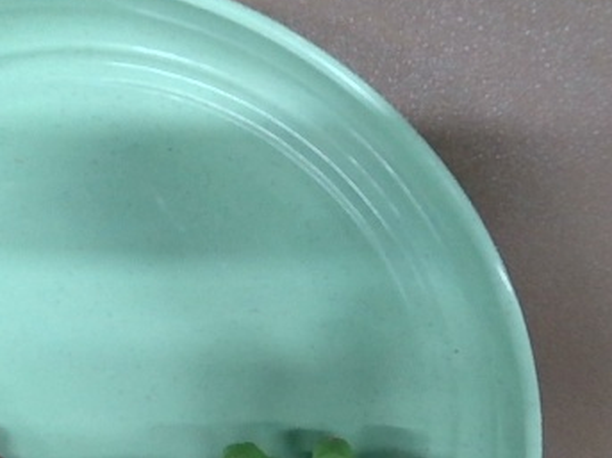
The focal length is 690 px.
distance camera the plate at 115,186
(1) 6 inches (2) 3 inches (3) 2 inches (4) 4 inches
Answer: 1
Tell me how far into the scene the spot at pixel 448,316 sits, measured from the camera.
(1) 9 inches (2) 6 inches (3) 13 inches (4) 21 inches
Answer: 2
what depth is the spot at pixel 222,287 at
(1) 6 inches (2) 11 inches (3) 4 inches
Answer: 1
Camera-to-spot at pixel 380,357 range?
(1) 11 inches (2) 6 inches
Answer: 2
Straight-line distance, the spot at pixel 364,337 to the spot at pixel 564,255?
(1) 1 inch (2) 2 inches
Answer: 2
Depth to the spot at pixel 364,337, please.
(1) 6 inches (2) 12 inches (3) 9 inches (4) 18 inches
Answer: 1
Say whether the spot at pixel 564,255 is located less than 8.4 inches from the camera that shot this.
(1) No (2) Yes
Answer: 2
